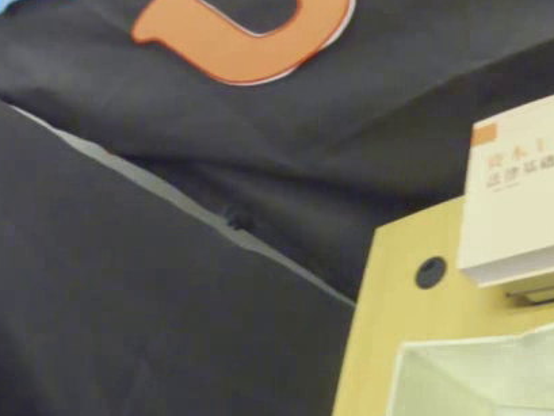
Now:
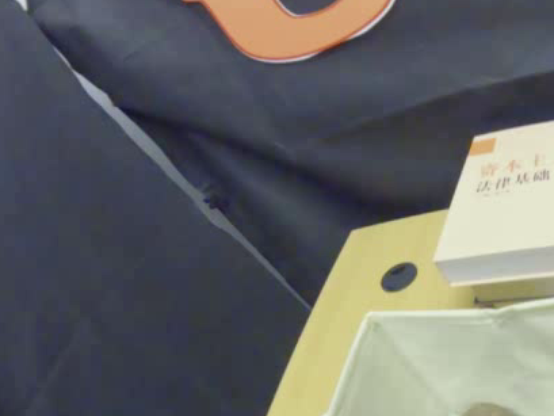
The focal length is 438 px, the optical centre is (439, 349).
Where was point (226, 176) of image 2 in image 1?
[243, 198]
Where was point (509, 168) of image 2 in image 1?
[515, 156]
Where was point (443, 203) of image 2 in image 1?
[460, 192]
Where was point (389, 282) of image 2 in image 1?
[422, 279]
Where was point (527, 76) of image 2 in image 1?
[511, 55]
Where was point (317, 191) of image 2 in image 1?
[335, 195]
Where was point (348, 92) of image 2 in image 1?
[338, 100]
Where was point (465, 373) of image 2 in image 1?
[503, 378]
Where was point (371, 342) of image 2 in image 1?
[410, 365]
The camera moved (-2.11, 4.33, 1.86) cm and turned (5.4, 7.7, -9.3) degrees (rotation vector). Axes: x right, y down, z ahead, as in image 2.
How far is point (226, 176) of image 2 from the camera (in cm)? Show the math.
Same point in image 1: (243, 198)
Lens distortion: too large to triangulate
Depth by eye ≈ 73.1 cm
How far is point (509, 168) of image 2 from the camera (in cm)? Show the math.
Same point in image 1: (515, 156)
Lens distortion: too large to triangulate
Depth by eye ≈ 44.7 cm
